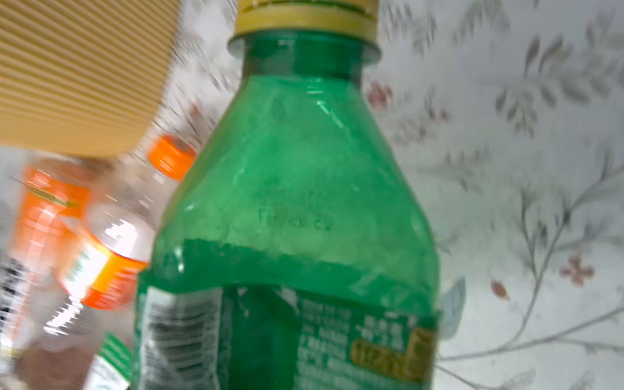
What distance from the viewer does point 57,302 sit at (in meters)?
0.23

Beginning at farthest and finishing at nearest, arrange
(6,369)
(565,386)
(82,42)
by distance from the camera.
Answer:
(6,369) → (82,42) → (565,386)

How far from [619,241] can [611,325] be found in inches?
1.38

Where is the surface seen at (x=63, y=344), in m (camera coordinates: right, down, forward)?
(-0.171, 0.096, 0.230)

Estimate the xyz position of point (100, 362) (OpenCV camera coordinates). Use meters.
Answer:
(-0.139, 0.103, 0.222)

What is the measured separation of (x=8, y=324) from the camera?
247mm

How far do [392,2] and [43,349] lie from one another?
31.4cm

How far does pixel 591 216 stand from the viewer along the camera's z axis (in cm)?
18.0

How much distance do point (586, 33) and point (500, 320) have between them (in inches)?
5.45

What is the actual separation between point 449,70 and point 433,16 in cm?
3.3

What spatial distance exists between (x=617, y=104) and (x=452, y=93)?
7.0 centimetres

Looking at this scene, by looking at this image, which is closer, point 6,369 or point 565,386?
point 565,386

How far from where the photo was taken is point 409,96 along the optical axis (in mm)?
213

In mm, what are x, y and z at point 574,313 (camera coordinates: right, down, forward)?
(120, 51, 179)

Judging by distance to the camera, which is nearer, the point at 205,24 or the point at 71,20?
the point at 71,20

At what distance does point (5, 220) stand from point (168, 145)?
0.858 ft

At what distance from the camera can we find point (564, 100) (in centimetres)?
18.8

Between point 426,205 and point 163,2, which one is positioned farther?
point 163,2

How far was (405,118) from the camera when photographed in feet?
0.70

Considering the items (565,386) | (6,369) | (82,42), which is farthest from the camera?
(6,369)

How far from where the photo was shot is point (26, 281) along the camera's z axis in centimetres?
24.7

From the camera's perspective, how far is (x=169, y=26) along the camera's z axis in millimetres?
271

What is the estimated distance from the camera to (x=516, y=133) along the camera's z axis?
0.635 ft
